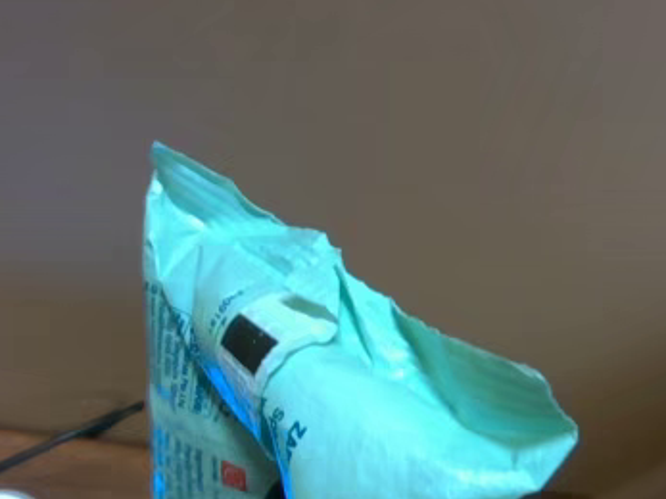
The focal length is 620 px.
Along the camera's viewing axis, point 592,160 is 338 mm out.
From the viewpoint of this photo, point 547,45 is 277 mm away.
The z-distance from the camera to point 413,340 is 91 mm.
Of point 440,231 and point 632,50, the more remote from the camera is point 440,231.
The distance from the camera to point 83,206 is 289 mm.
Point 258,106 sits 270 mm from the camera.
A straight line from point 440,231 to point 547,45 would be 118 mm long.
